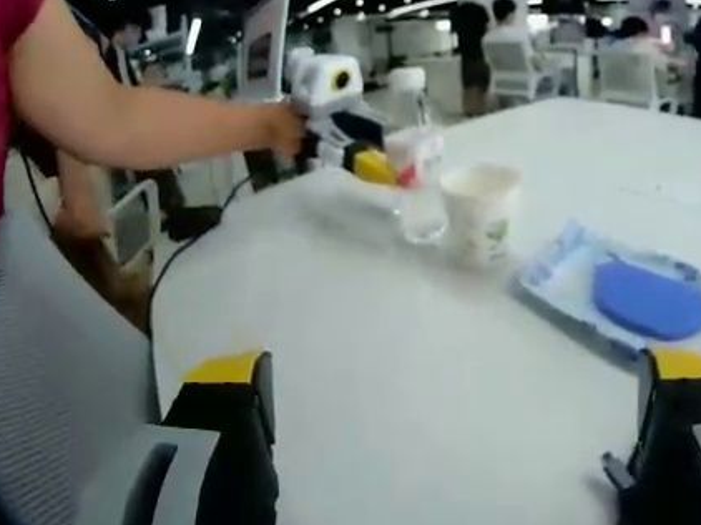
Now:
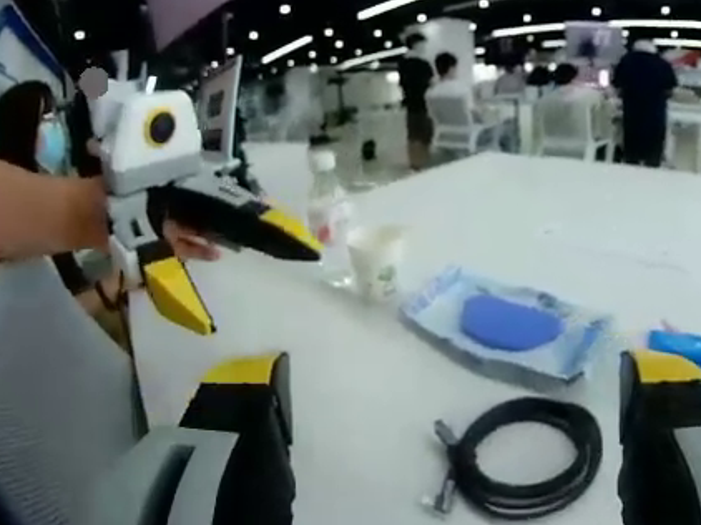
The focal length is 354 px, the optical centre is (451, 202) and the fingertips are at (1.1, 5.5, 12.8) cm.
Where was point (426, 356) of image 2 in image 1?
[550, 342]
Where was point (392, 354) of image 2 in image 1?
[507, 337]
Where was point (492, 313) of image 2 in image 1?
[632, 287]
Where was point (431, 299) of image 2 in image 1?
[553, 267]
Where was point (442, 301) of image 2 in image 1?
[568, 270]
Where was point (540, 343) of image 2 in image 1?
[696, 330]
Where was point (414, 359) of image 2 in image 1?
[536, 345]
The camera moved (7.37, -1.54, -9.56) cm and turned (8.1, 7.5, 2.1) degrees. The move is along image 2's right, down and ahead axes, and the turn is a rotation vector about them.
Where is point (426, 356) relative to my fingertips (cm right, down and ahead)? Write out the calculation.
Same point in image 1: (550, 342)
Lens distortion: too large to triangulate
Depth by eye ≈ 31.3 cm
Right of the camera ≈ -2.4 cm
Down from the camera ≈ 14.6 cm
Offset = (right, down, depth) - fingertips = (-2.4, 14.6, 31.3) - (1.1, 5.5, 12.8) = (-3.5, 9.1, 18.5) cm
Between the fingers? no
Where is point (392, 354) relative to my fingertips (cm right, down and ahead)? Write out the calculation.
Same point in image 1: (507, 337)
Lens distortion: too large to triangulate
Depth by eye ≈ 31.6 cm
Right of the camera ≈ -5.7 cm
Down from the camera ≈ 14.7 cm
Offset = (right, down, depth) - fingertips = (-5.7, 14.7, 31.6) - (1.1, 5.5, 12.8) = (-6.8, 9.2, 18.8) cm
Between the fingers? no
